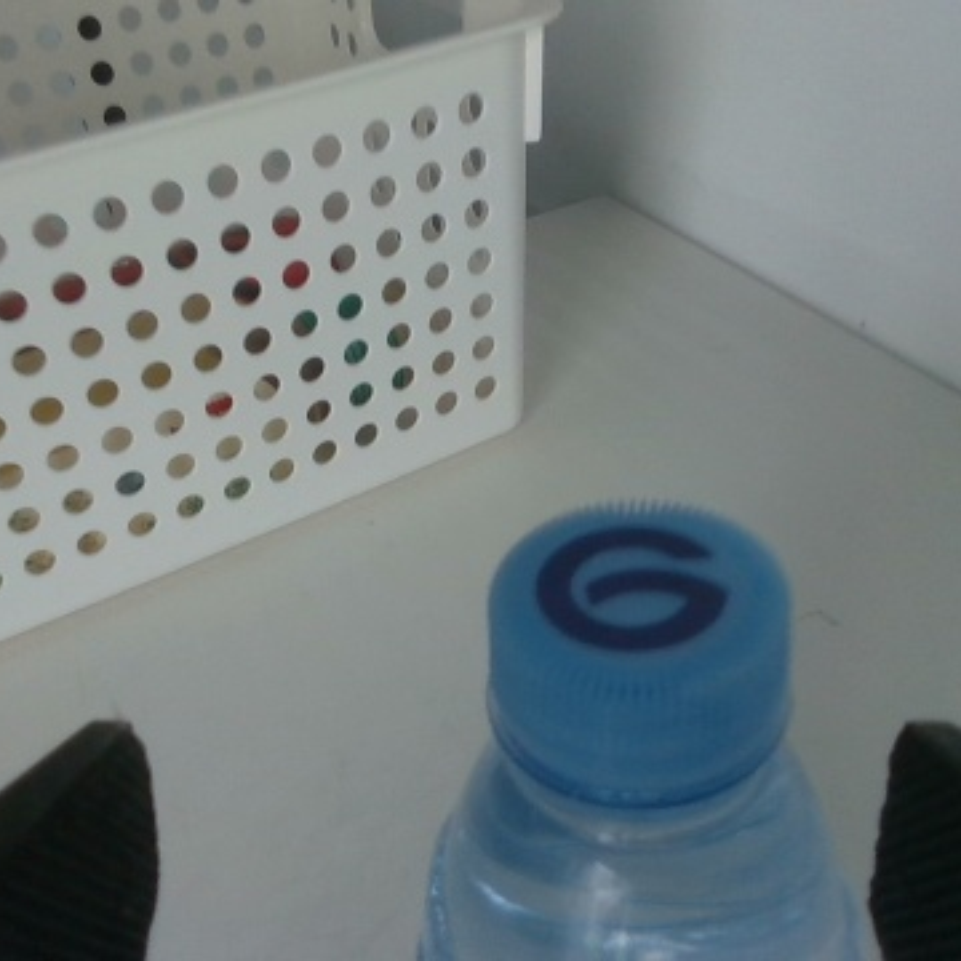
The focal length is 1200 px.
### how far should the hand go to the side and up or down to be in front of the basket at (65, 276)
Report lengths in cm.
Just 10.8 cm to the left and 1.5 cm up.

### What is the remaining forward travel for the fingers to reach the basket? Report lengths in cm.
21.0 cm more.

